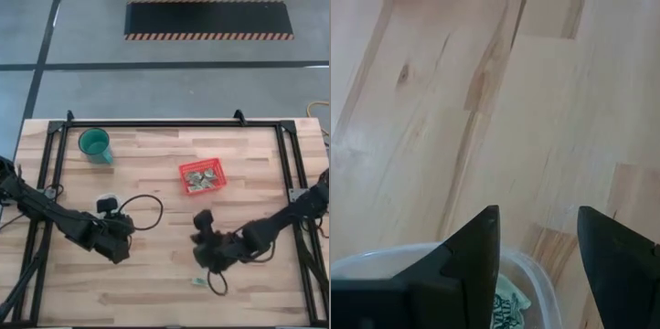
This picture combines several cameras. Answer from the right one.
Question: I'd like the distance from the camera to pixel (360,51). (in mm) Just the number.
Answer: 261

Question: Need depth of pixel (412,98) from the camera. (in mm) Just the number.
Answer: 231

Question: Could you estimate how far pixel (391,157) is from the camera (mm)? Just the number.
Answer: 225

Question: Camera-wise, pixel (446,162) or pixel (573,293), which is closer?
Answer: pixel (573,293)

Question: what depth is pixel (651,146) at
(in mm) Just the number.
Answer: 169

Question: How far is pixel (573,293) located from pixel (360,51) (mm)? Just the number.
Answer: 253

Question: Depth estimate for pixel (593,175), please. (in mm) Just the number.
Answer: 175

